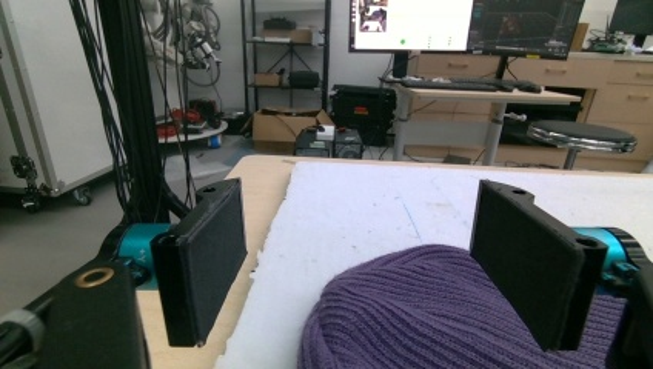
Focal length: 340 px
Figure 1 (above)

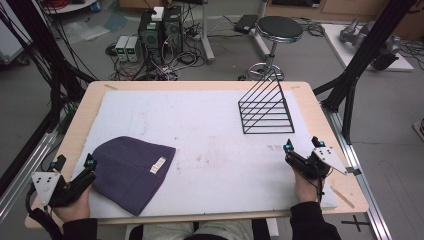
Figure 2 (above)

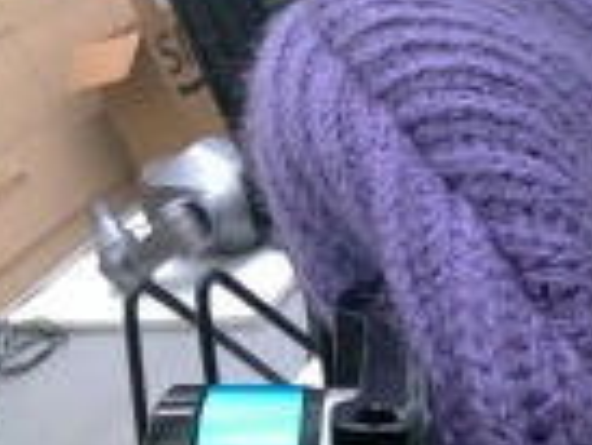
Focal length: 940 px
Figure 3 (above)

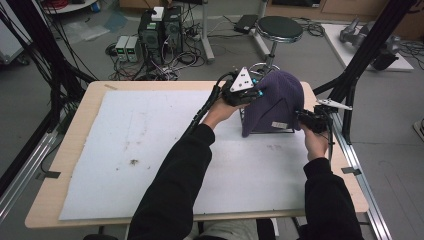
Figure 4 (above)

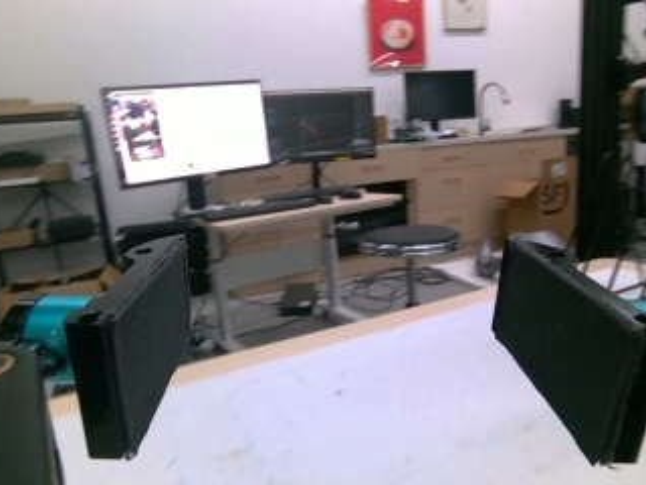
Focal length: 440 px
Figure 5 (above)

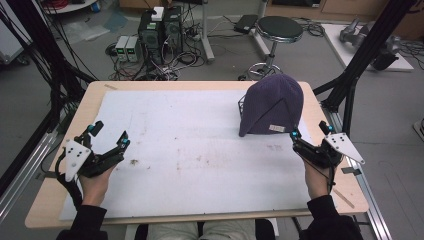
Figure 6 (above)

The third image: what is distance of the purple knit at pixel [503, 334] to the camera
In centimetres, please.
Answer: 8.8 centimetres
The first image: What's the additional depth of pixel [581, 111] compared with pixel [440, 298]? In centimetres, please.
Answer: 228.7 centimetres
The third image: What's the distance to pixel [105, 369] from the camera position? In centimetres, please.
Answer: 219.9 centimetres
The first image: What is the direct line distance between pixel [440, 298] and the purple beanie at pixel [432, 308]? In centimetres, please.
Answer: 1.1 centimetres
